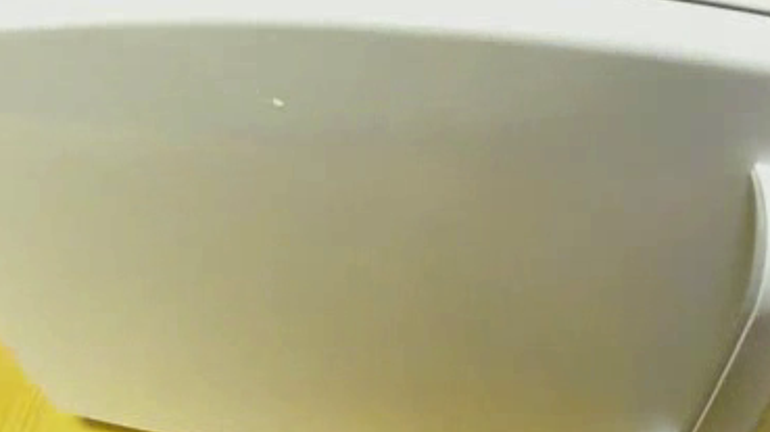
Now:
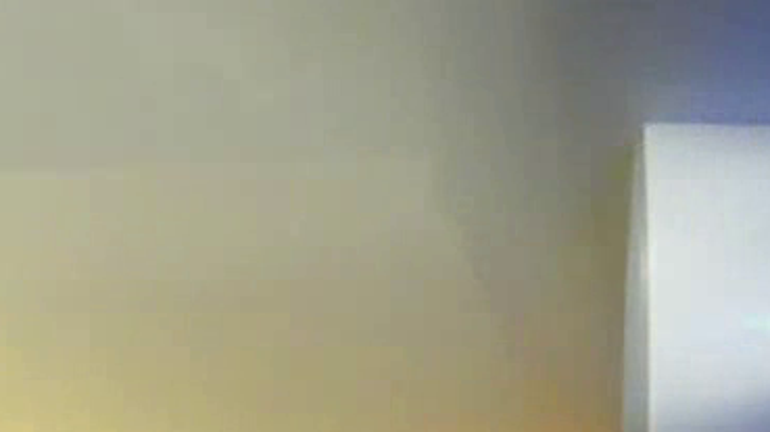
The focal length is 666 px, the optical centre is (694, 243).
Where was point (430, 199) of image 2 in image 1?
[646, 191]
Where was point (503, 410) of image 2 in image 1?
[622, 311]
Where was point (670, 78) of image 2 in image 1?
[762, 152]
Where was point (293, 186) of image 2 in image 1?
[580, 179]
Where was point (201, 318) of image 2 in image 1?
[462, 247]
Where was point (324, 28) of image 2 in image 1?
[632, 115]
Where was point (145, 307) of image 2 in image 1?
[419, 240]
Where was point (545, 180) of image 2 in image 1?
[700, 188]
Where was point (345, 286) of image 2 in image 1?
[576, 232]
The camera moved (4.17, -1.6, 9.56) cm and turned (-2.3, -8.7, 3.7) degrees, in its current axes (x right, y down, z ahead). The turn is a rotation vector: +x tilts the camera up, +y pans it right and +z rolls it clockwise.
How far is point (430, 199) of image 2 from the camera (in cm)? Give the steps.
Match in image 1: (646, 191)
Lens distortion: too large to triangulate
Depth ≈ 7.0 cm
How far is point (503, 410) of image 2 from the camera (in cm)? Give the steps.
Match in image 1: (622, 311)
Lens distortion: too large to triangulate
Depth ≈ 10.5 cm
